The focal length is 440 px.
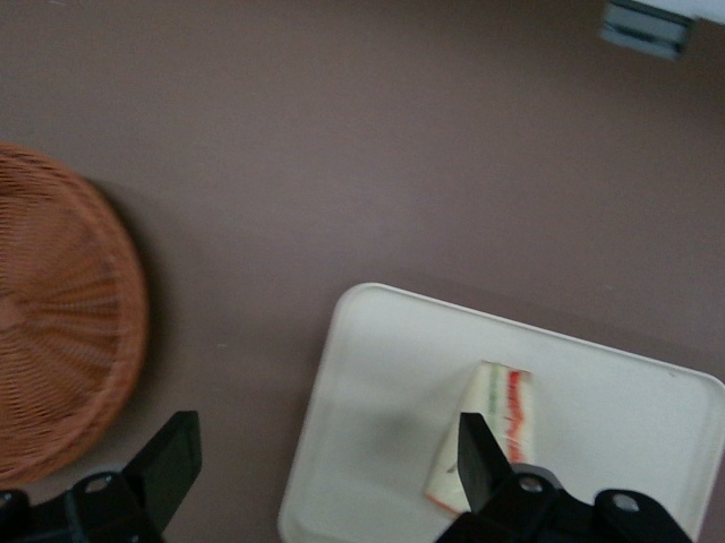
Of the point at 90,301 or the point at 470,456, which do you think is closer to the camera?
the point at 470,456

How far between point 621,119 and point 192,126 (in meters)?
0.400

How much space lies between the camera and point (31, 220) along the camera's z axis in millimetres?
402

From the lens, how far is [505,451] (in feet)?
1.126

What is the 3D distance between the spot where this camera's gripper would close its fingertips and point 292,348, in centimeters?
25.5

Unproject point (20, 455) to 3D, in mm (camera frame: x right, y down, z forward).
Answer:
(-293, 151, 372)

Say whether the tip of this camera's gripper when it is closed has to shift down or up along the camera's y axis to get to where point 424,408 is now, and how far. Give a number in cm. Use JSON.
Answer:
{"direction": "down", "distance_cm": 7.0}

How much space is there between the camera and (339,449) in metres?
0.410

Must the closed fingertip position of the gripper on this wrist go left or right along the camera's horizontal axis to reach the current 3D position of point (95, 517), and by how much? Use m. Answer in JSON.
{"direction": "left", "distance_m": 0.045}

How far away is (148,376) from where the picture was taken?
16.21 inches

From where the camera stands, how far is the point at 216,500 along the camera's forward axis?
1.357ft

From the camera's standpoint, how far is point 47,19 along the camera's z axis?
0.412 metres

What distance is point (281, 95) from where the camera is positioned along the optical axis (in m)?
0.410

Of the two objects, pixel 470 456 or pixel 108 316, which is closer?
pixel 470 456

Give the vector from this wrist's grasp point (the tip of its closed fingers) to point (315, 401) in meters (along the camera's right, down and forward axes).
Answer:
(-0.035, 0.063, 0.246)

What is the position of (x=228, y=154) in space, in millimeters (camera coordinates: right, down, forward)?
(-129, -115, 411)

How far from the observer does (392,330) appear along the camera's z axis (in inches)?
16.09

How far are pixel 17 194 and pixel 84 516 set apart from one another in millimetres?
421

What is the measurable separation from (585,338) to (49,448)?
1.572 feet

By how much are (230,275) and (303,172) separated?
0.118m

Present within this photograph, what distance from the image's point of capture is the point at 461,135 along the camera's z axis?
40.8cm

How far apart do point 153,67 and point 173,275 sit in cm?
19.7

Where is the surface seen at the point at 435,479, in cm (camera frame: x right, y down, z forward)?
(6.4, 18.6, 40.3)

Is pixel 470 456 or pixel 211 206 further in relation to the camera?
pixel 211 206

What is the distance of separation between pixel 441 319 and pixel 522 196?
0.137m
